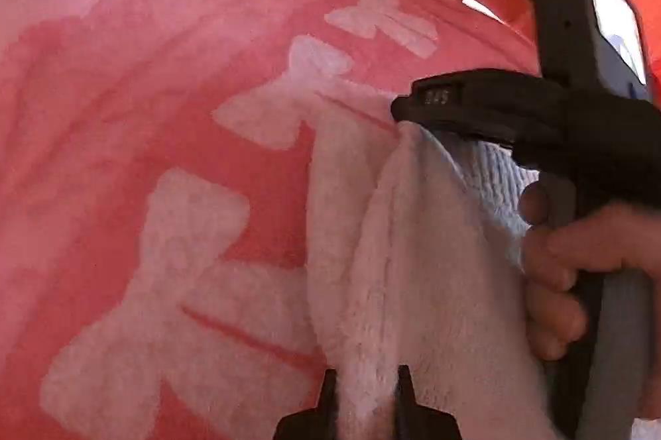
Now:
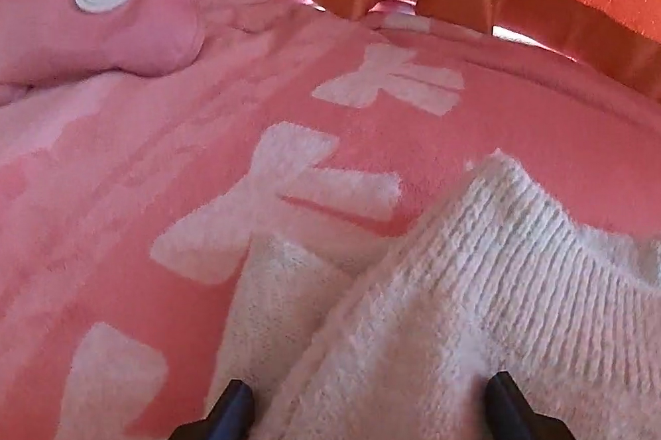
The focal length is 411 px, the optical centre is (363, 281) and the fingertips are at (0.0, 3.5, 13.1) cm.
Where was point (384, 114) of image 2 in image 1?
[382, 47]
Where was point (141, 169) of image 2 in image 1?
[188, 49]
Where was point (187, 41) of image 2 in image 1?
out of view
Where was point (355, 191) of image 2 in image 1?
[371, 101]
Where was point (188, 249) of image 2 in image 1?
[250, 120]
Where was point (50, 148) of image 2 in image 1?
[84, 17]
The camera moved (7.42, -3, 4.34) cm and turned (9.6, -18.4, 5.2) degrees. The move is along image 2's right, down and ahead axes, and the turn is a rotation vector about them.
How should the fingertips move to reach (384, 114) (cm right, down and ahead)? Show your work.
Same point in image 1: (382, 47)
Lens distortion: large, but it mostly cancels out here
Corrected for the turn = (382, 47) rotated by (-9.6, 18.4, -5.2) degrees = (495, 114)
Disparity in x = 495 − 384 = 111 px
Pixels from centre = 495 − 363 = 132 px
Depth = (focal length × move right − pixels from centre × move ahead) ÷ disparity = (411 × 7.42 − 132 × 4.34) ÷ 111 = (3049.62 − 572.88) ÷ 111 = 2476.74 ÷ 111 = 22.3 cm
Right of the camera ≈ 1.2 cm
Down from the camera ≈ -9.7 cm
From the fingertips = (right, down, depth) − fingertips = (1.2, -9.7, 22.3) − (0.0, 3.5, 13.1) = (1.2, -13.2, 9.2) cm
Between the fingers? no
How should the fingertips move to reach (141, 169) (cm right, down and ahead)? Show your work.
Same point in image 1: (188, 49)
Lens distortion: large, but it mostly cancels out here
Corrected for the turn = (188, 49) rotated by (-9.6, 18.4, -5.2) degrees = (322, 156)
Disparity in x = 322 − 141 = 181 px
Pixels from centre = 322 − 363 = -41 px
Depth = (focal length × move right − pixels from centre × move ahead) ÷ disparity = (411 × 7.42 − (-41) × 4.34) ÷ 181 = (3049.62 − (-177.94)) ÷ 181 = 3227.56 ÷ 181 = 17.8 cm
Right of the camera ≈ -11.1 cm
Down from the camera ≈ -5.6 cm
From the fingertips = (right, down, depth) − fingertips = (-11.1, -5.6, 17.8) − (0.0, 3.5, 13.1) = (-11.1, -9.1, 4.7) cm
Between the fingers? no
